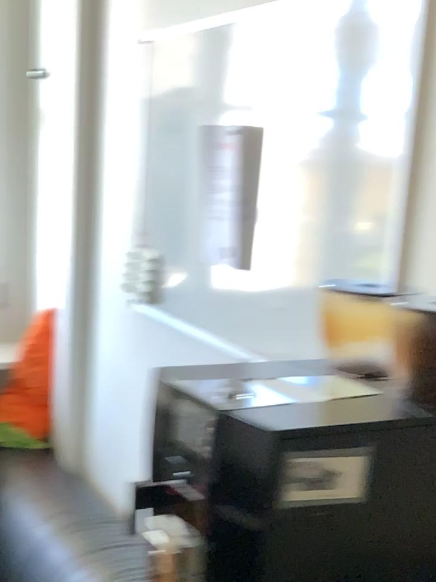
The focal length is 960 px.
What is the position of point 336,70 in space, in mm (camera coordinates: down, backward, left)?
(-360, -1618, -194)

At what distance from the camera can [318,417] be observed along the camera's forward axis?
3.48 feet

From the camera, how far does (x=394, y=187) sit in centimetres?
149

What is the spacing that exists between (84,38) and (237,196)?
3.75 ft

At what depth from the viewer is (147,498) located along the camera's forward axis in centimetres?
114

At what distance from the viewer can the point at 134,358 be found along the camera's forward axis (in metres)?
2.48

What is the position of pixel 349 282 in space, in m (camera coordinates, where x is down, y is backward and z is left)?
(-0.01, -1.59, -0.22)

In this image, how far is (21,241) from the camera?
141 inches

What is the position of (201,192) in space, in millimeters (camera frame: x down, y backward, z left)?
(-210, -2084, 35)

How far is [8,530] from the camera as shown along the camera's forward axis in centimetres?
257

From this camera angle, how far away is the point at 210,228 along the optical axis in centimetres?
205

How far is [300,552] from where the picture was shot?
108cm

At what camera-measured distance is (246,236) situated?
6.27 feet

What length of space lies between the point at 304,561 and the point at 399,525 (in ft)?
0.38
